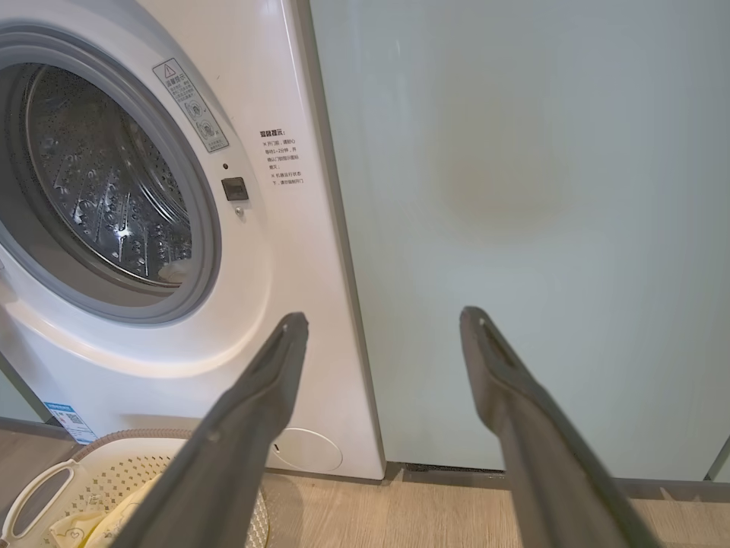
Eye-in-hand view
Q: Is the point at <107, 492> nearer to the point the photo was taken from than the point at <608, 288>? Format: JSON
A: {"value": false}
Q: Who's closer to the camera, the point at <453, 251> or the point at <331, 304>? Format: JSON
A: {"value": "point at <453, 251>"}
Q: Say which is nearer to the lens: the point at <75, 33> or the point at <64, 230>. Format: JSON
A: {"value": "point at <75, 33>"}
